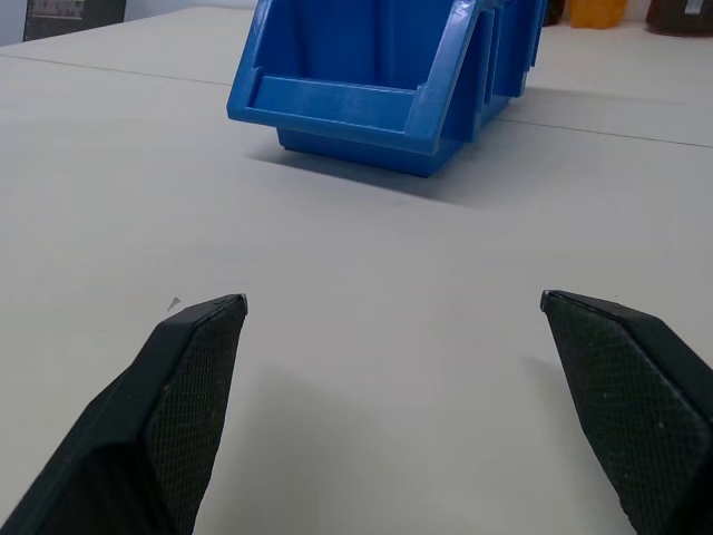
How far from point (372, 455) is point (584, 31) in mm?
579

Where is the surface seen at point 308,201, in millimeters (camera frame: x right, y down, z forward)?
(-21, -34, 213)

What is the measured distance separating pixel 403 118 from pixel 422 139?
0.014m

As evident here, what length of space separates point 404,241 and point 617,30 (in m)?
0.504

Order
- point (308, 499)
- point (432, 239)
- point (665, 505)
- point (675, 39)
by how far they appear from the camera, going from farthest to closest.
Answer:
point (675, 39), point (432, 239), point (308, 499), point (665, 505)

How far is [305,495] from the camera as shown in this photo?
91 millimetres

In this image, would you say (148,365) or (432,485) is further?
(432,485)

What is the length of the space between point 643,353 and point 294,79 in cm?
20.2

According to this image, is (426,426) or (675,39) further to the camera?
(675,39)

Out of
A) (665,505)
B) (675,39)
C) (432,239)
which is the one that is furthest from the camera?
(675,39)

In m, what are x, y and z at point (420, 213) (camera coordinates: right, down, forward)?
(0.031, -0.026, 0.198)

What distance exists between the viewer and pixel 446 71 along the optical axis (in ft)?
0.613

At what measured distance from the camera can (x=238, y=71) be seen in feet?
0.770

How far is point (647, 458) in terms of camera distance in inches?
2.61

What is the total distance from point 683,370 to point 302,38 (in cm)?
26.1

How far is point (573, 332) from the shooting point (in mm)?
90

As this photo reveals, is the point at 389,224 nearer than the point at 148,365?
No

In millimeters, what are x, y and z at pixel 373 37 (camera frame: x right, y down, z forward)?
(17, -172, 318)

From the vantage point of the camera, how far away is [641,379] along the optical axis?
0.224 feet

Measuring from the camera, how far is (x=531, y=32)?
25.7cm

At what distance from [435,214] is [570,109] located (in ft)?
0.561

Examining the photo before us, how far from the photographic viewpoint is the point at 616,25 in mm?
517

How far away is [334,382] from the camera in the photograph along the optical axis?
0.391 ft
